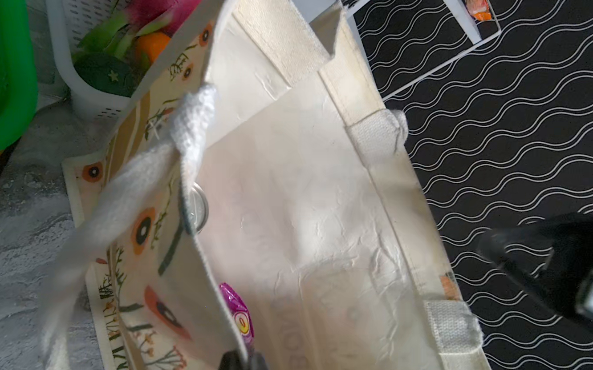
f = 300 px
Give the depth of the spot at pixel (8, 212) relative to the camera. A rough figure will do. Answer: 24 centimetres.
Does the spot at pixel (581, 164) appear closer to the camera than the spot at pixel (320, 116) in this picture? Answer: No.
Looking at this photo, is the spot at pixel (142, 215) or the spot at pixel (21, 368) farther from where the picture was taken? Answer: The spot at pixel (21, 368).
Where along the depth axis is the spot at pixel (351, 317), counting from the camera? A rough figure will do. Answer: 29 centimetres.
